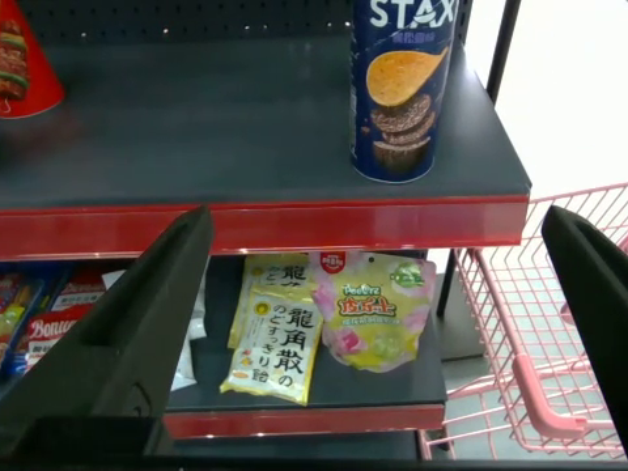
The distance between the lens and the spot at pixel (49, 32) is 0.55 m.
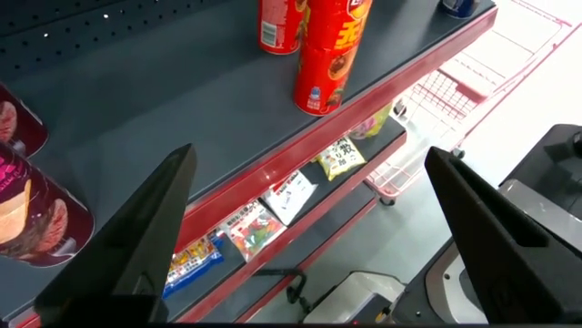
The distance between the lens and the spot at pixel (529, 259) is 0.07 m.
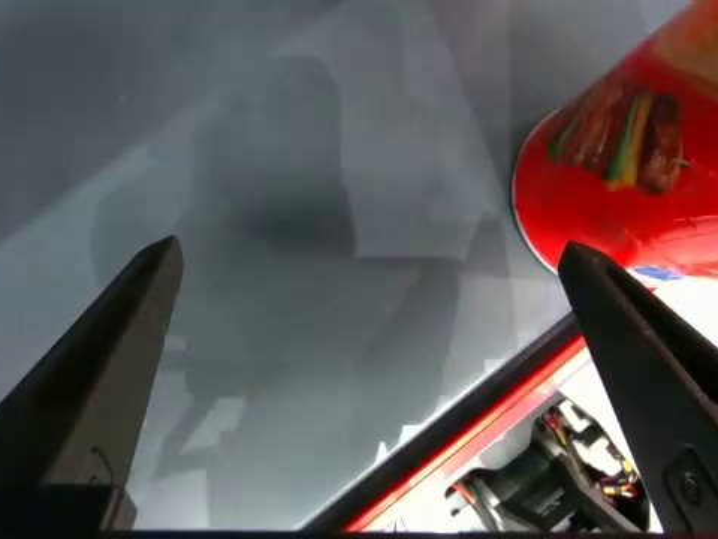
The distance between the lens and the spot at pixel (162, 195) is 0.17 m.
